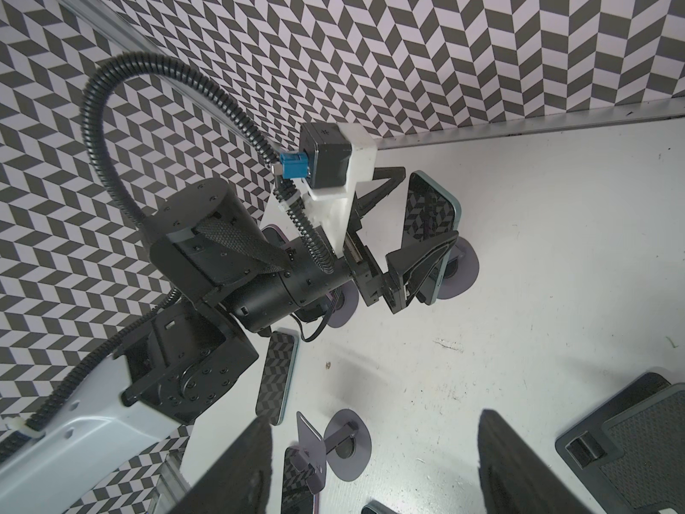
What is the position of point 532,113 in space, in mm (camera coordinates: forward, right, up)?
(372, 249, 174)

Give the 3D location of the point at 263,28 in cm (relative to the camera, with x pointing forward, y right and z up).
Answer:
(42.2, -11.1, 30.2)

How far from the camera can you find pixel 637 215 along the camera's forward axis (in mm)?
300

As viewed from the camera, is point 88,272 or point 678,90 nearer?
point 678,90

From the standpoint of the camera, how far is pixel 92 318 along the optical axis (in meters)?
0.55

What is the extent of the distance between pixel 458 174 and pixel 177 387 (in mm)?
428

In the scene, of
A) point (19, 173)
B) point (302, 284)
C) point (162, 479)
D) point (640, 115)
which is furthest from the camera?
point (162, 479)

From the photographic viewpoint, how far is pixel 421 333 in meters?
0.39

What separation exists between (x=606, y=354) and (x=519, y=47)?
0.31 metres

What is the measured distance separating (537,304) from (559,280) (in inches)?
1.39

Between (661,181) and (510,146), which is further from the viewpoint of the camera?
(510,146)

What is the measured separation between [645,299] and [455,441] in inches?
9.56

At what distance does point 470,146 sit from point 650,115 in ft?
0.64

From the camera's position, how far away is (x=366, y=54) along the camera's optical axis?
392mm

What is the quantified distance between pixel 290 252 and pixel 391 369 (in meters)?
0.24

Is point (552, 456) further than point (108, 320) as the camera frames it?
No

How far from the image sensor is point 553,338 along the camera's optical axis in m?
0.31

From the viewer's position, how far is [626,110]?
0.32 metres

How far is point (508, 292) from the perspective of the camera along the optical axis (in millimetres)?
346

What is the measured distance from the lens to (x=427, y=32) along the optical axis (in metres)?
0.34

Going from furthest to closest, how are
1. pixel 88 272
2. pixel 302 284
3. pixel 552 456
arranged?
pixel 88 272, pixel 552 456, pixel 302 284

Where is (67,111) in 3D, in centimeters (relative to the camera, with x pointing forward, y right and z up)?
(49.2, -44.7, 22.0)

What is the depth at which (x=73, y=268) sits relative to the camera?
0.52 metres
